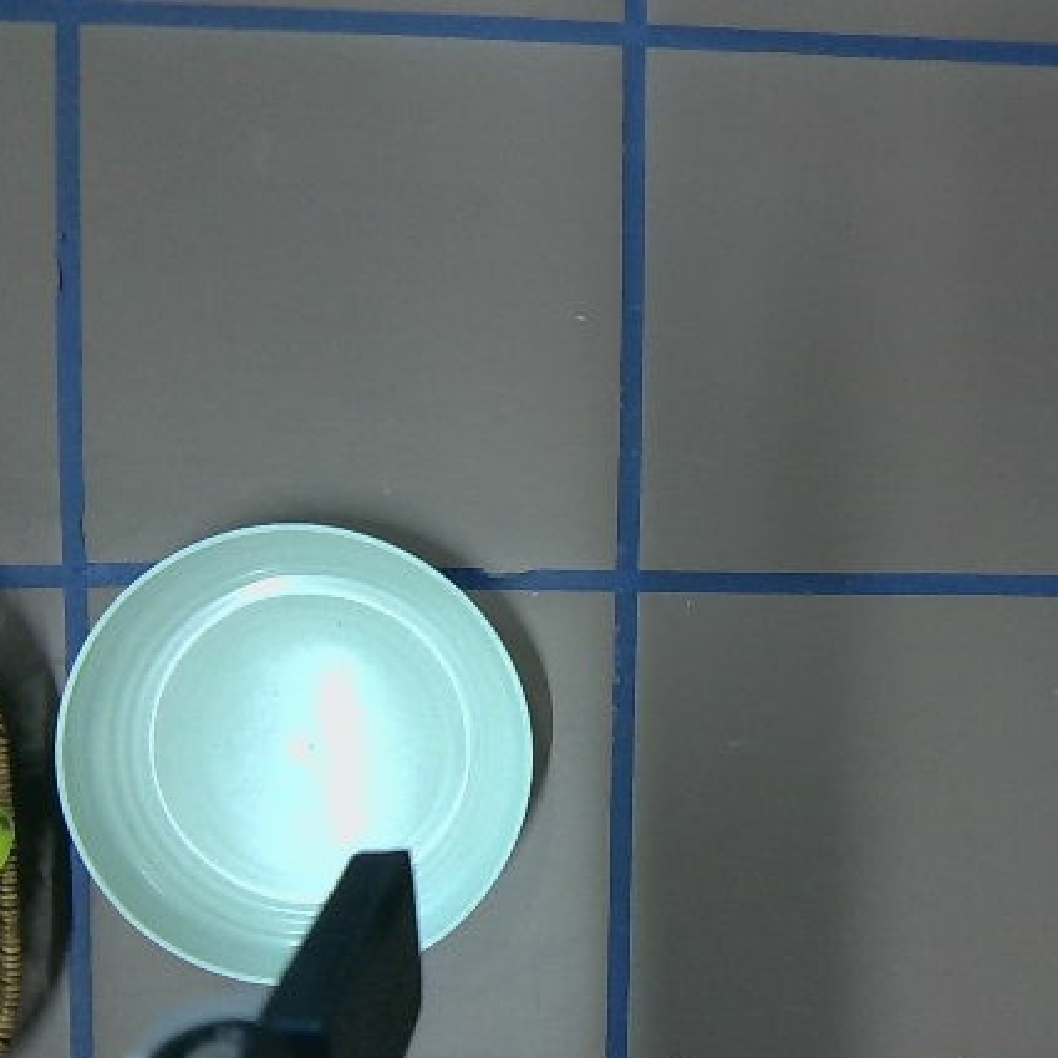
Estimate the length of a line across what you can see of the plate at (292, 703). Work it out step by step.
Real size: about 19.3 cm
Edges: (63, 799), (521, 694)
Size in pixels = sqrt((521 - 63)^2 + (799 - 694)^2) = 470 px
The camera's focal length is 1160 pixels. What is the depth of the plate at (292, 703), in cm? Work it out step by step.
Depth = focal length * real size / size in pixels = 1160 * 19.3 / 470 = 47.6 cm
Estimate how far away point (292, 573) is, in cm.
49.5
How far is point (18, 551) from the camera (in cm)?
49.5
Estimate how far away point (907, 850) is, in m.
0.532
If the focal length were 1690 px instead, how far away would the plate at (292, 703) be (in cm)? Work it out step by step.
Depth = focal length * real size / size in pixels = 1690 * 19.3 / 470 = 69.4 cm
